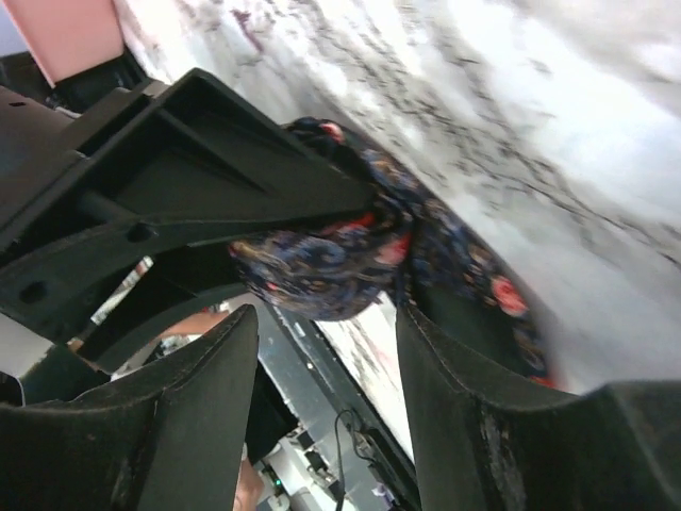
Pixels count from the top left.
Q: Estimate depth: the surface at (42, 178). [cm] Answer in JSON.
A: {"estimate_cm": 12.5}
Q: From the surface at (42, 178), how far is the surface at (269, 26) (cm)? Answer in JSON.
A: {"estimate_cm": 10.7}
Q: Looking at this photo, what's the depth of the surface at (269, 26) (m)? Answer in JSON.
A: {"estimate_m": 0.174}
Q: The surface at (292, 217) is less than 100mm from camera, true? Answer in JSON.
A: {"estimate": false}
